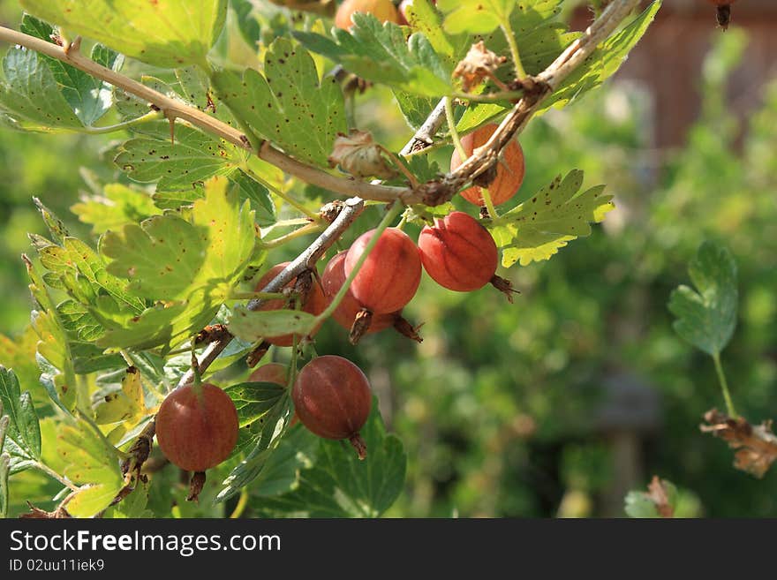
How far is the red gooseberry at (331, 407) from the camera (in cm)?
42.8
